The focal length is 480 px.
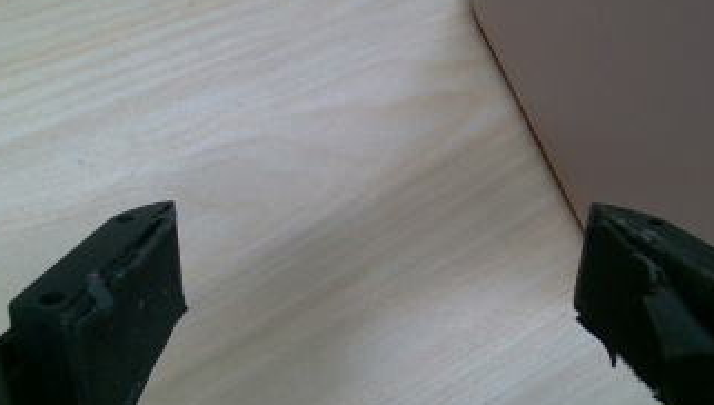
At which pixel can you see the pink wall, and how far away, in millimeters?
(668, 81), 127 millimeters

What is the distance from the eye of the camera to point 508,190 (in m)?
0.187

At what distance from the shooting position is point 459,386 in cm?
16.7

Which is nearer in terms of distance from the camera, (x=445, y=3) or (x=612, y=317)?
(x=612, y=317)

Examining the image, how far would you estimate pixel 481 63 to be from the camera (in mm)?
196

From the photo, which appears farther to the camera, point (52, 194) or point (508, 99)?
point (508, 99)

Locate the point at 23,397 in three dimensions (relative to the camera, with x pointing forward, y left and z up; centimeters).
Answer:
(6.3, 4.5, -2.6)

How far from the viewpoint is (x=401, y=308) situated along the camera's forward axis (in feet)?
0.556

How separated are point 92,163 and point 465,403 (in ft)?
0.499

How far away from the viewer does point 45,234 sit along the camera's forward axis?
6.00 inches

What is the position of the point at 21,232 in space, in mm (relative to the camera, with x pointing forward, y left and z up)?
(151, 110, -10)

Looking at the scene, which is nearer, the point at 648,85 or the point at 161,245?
the point at 161,245

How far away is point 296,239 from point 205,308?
1.50 inches

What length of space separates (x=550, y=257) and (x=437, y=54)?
0.090 m

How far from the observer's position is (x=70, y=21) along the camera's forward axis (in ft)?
0.553

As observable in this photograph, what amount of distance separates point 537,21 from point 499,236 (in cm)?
7.6

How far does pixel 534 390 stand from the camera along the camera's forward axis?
0.172 meters

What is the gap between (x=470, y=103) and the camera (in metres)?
0.191
